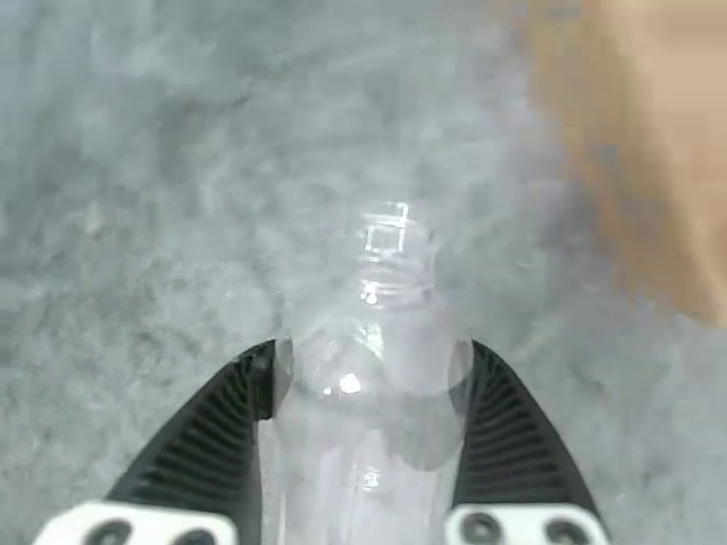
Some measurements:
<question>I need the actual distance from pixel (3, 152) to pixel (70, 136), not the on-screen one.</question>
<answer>22 millimeters.</answer>
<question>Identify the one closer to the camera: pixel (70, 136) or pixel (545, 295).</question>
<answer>Pixel (70, 136).</answer>
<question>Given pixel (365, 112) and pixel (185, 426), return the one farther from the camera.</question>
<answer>Pixel (365, 112).</answer>
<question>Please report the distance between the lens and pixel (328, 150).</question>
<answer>179 millimeters.</answer>
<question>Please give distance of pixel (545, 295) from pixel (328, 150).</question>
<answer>101 millimeters.</answer>
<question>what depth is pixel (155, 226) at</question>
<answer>177 millimeters.</answer>
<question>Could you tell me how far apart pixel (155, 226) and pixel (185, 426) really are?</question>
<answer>102 millimeters.</answer>
